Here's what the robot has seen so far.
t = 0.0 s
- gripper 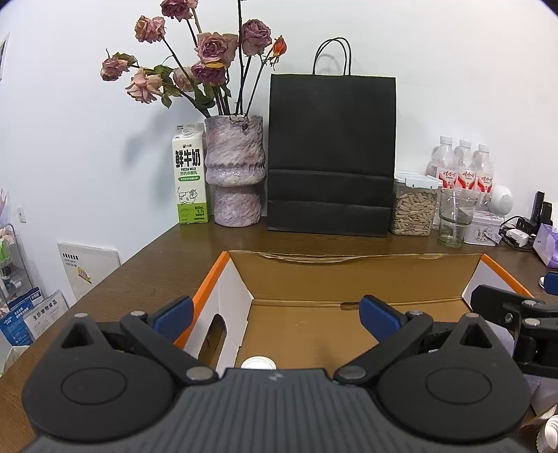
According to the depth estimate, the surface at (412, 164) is 57 cm from the camera.
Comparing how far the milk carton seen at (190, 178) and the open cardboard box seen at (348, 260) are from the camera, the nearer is the open cardboard box.
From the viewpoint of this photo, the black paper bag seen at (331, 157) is 49 cm away.
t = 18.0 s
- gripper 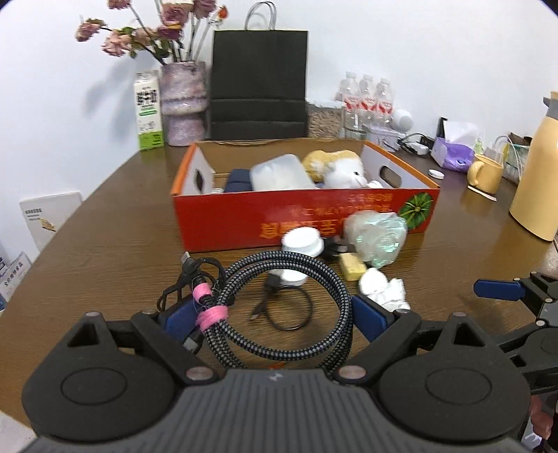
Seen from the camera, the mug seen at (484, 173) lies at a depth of 50 cm.
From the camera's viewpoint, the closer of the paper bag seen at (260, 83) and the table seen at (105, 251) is the table.
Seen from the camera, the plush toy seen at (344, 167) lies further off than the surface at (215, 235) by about 9 cm.
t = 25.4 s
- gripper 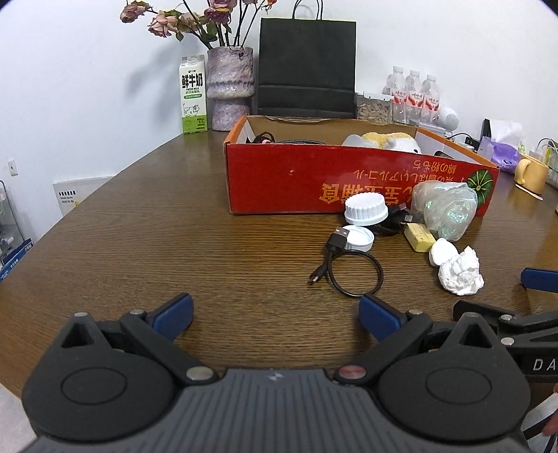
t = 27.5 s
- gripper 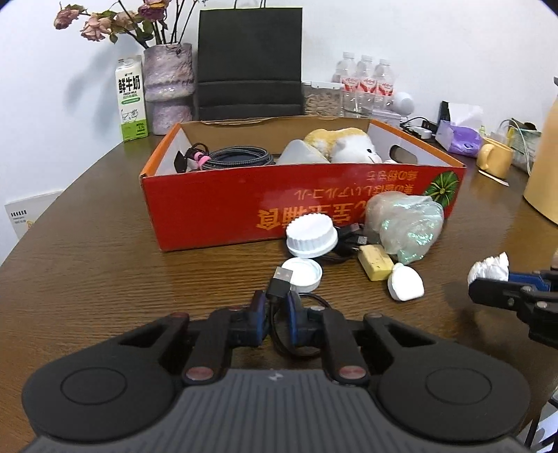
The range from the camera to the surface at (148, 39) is 45 cm.
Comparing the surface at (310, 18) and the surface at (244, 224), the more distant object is the surface at (310, 18).
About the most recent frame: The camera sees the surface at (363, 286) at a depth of 19 cm.
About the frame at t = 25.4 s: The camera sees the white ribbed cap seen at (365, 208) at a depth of 22 cm.
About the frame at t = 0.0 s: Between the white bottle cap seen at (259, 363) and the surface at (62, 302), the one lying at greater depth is the surface at (62, 302).
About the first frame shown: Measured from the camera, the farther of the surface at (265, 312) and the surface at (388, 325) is the surface at (265, 312).
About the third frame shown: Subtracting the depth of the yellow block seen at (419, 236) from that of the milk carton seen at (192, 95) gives 43 cm.
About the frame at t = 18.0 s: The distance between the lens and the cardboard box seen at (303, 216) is 28 cm.
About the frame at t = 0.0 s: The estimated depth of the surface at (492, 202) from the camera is 51 cm.
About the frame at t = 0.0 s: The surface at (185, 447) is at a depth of 3 cm.
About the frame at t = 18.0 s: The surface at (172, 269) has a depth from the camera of 27 cm.
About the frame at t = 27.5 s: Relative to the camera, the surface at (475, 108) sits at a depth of 54 cm.
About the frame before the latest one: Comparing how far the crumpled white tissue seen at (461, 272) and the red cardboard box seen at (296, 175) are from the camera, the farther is the red cardboard box.
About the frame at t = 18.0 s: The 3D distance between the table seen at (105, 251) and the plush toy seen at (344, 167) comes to 35 cm.
